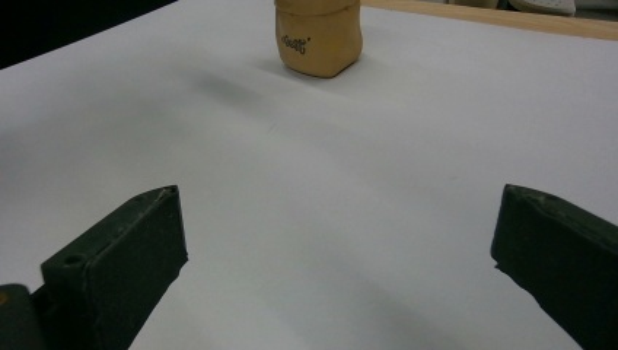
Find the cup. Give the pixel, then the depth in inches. (317, 37), 10.7 inches
